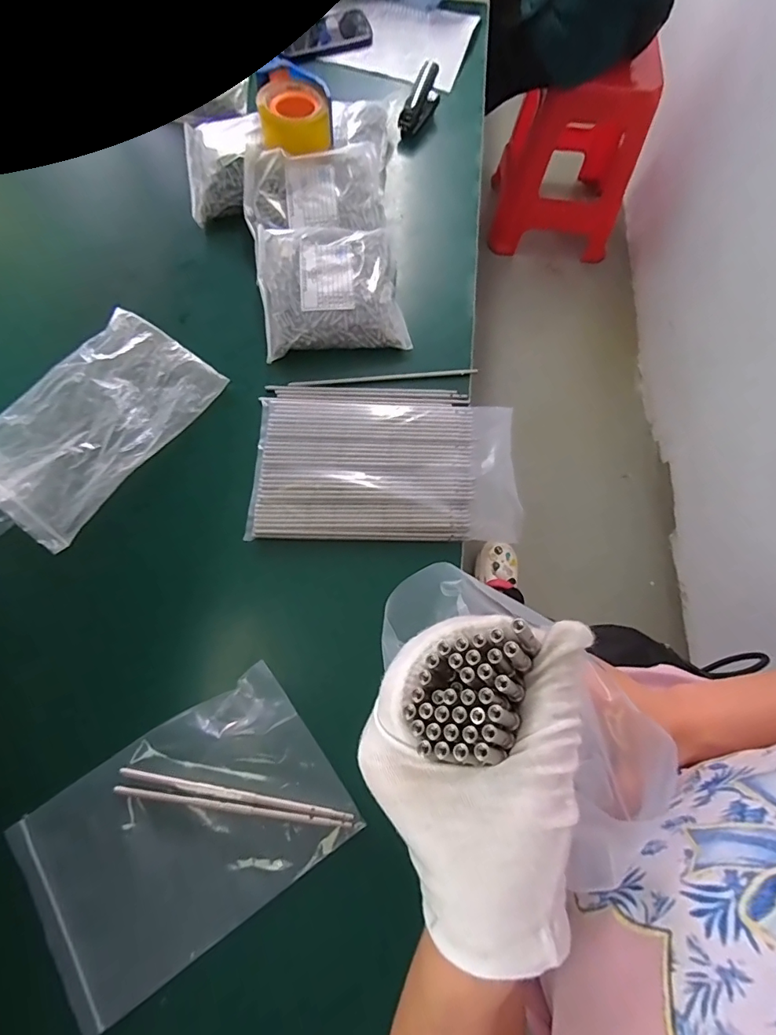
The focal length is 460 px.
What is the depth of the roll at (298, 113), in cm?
66.8
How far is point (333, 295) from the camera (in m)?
0.61
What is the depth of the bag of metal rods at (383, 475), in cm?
57.7
